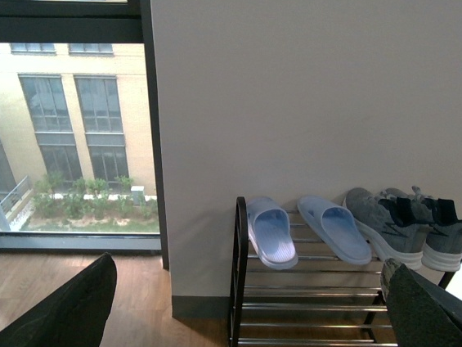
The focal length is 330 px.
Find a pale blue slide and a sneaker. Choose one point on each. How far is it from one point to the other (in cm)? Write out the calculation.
Pale blue slide: at (268, 220), depth ≈ 72.1 cm
Sneaker: at (386, 221), depth ≈ 63.5 cm
Offset in the image plane ≈ 21.8 cm
Depth offset = 72.1 - 63.5 = 8.6 cm
Total distance = √(offset in the image plane² + depth offset²) = √(21.8² + 8.6²) = 23.4 cm
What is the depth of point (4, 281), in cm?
139.8
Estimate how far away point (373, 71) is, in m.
0.612
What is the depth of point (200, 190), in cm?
75.2
